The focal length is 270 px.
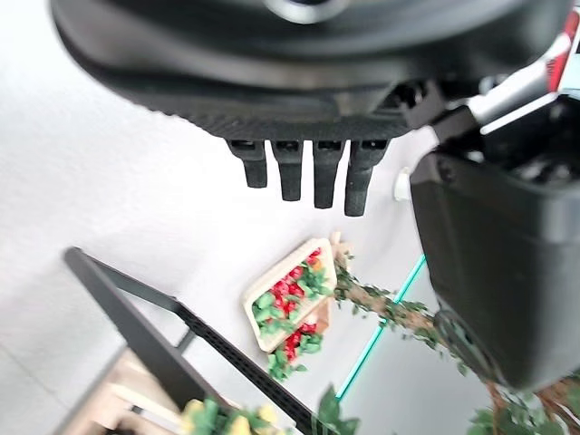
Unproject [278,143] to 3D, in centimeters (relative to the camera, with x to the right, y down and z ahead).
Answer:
(-1.0, -3.5, 11.5)

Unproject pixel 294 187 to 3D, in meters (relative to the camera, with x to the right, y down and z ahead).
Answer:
(-0.006, -0.026, 0.177)

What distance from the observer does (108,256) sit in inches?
27.20

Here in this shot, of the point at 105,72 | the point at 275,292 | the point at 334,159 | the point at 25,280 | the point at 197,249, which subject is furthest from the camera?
the point at 275,292

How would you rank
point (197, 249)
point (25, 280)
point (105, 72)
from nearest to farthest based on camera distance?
point (105, 72) < point (25, 280) < point (197, 249)

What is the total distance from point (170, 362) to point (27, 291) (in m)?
0.463

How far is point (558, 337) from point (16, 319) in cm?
87.2

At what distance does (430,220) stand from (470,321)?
0.096 feet

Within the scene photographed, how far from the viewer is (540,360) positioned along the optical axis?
0.061 metres

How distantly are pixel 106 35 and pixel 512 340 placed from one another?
0.100 m

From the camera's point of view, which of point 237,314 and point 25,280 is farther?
point 237,314

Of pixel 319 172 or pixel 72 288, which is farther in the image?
pixel 72 288

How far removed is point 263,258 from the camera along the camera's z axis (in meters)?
1.077

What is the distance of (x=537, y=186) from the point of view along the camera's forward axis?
0.155 feet

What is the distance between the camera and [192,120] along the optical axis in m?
0.068

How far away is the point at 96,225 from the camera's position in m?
0.652

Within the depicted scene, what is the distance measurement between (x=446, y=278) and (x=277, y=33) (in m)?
0.069

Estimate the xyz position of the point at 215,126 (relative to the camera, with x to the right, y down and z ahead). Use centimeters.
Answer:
(-2.5, -2.8, 7.7)

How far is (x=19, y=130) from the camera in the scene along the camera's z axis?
505 millimetres

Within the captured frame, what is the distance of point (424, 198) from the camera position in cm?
7.1

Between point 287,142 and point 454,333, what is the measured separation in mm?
90

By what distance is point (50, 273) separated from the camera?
0.616 meters

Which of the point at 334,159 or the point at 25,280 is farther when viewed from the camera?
the point at 25,280
